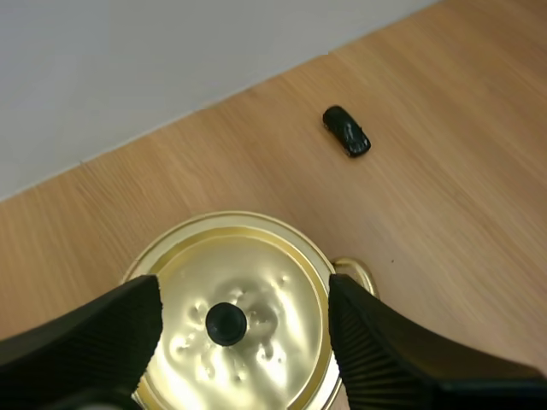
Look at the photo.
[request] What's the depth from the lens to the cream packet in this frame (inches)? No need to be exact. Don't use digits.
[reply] Not in this picture
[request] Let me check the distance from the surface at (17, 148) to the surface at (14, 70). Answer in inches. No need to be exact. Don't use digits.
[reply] Three inches
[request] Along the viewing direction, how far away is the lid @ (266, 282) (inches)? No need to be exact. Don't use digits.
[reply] Ten inches
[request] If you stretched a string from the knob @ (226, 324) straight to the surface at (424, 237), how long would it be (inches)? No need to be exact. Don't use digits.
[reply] Nine inches
